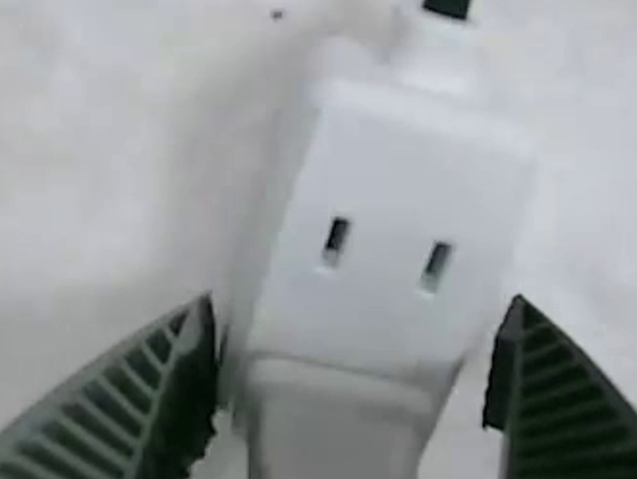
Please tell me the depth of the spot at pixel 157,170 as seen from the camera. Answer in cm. 13.0
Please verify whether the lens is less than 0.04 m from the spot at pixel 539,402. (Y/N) N
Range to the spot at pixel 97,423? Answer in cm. 10.1
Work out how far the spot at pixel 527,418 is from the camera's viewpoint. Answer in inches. 4.1
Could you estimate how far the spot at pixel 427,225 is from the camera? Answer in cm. 10.4
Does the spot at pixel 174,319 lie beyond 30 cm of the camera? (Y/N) N
